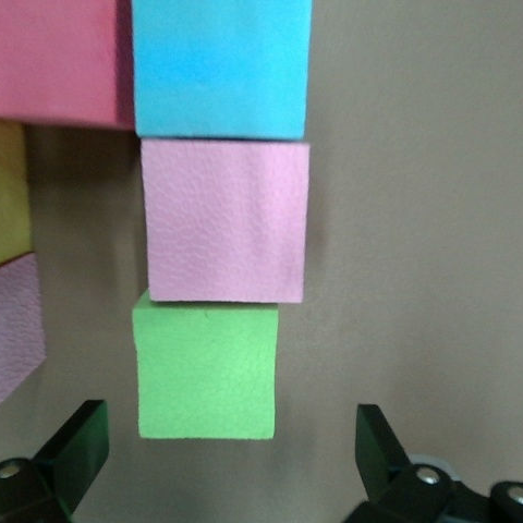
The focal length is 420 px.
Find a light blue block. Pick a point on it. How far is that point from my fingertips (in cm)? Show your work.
Where the fingertips would meet: at (232, 425), depth ≈ 16.4 cm
Light blue block: at (220, 64), depth ≈ 14.4 cm
Ahead = object depth − fingertip depth = 14.4 − 16.4 = -2.0 cm
Right of the fingertips ≈ -0.3 cm
Down from the fingertips ≈ -13.1 cm
Distance = √(ahead² + right² + down²) = √((-2.0)² + (-0.3)² + (-13.1)²) = 13.3 cm
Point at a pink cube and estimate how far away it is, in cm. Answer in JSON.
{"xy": [27, 60], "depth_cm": 14.1}
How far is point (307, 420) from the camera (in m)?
0.248
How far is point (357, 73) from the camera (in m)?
0.201
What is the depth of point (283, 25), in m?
0.142
